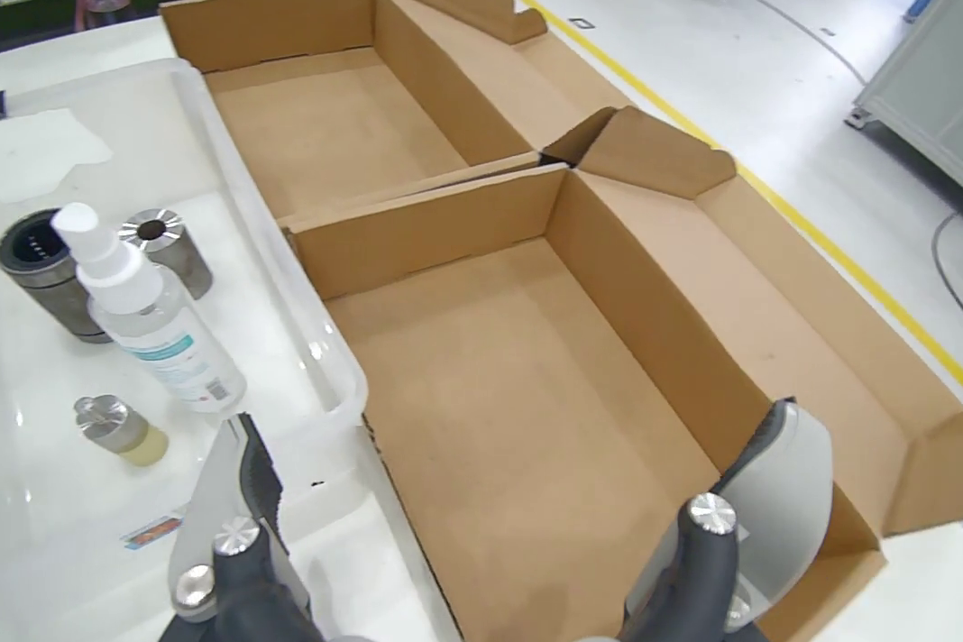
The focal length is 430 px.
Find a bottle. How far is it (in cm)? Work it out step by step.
Pixel: (158, 325)
Endpoints: (114, 341), (179, 277)
Apparent span = sqrt((179 - 114)**2 + (341 - 277)**2) = 91 px
Real span ~ 4.1 cm
Depth = focal length * real span / apparent span = 430 * 4.1 / 91 = 19.4 cm
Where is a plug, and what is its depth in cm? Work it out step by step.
Pixel: (114, 430)
Endpoints: (78, 400), (159, 460)
Apparent span = sqrt((159 - 78)**2 + (460 - 400)**2) = 101 px
Real span ~ 5.4 cm
Depth = focal length * real span / apparent span = 430 * 5.4 / 101 = 23.0 cm
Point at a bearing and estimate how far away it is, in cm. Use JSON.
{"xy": [43, 278], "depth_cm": 22.1}
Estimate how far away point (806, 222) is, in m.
1.593
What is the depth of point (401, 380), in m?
0.294
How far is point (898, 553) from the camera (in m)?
0.312
